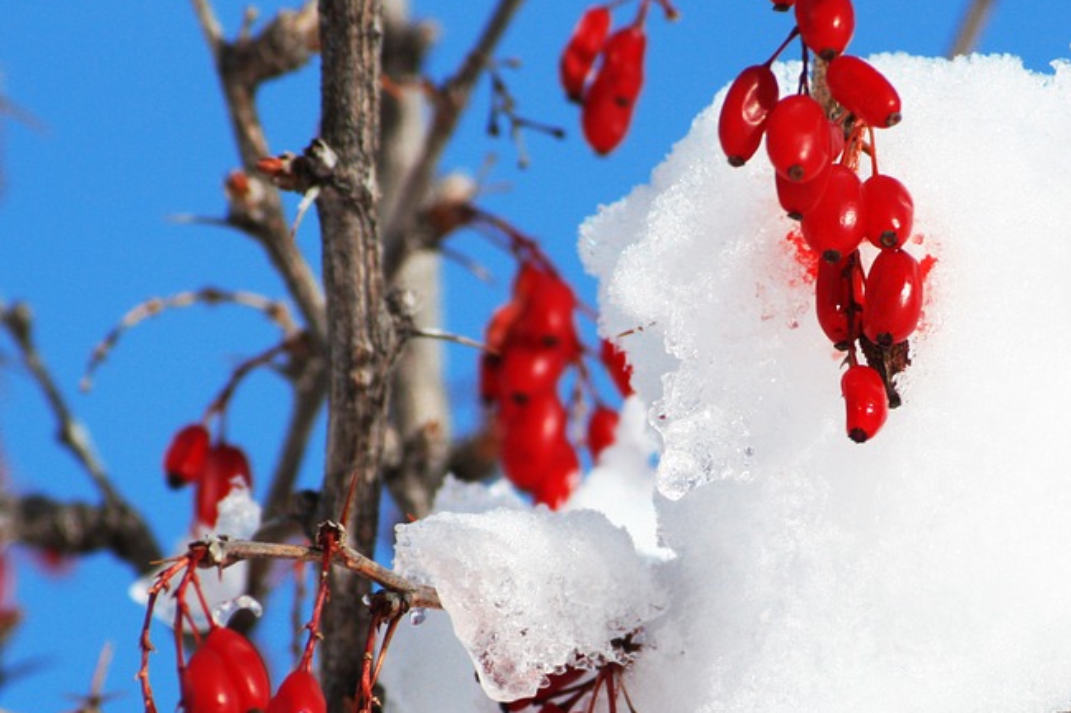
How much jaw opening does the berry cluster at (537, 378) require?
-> 17 mm
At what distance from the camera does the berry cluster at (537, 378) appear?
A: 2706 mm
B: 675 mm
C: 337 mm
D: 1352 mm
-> C
